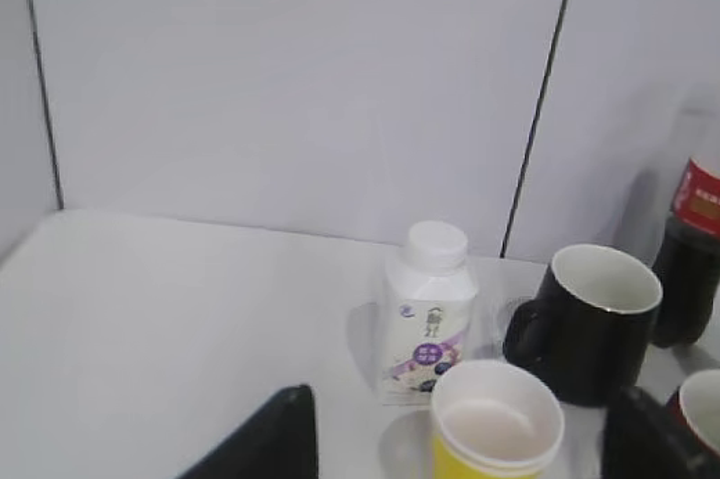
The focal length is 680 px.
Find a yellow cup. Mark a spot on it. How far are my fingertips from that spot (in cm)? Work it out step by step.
Where the fingertips would meet: pixel (456, 431), depth ≈ 12.0 cm
Yellow cup: pixel (492, 464), depth ≈ 33.5 cm
Ahead = object depth - fingertip depth = 33.5 - 12.0 = 21.5 cm
Right of the fingertips ≈ 2.2 cm
Down from the fingertips ≈ 7.3 cm
Straight-line distance = √(ahead² + right² + down²) = √(21.5² + 2.2² + 7.3²) = 22.8 cm
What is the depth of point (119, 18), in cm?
52.3
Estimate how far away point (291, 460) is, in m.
0.102
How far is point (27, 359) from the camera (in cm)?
44.8
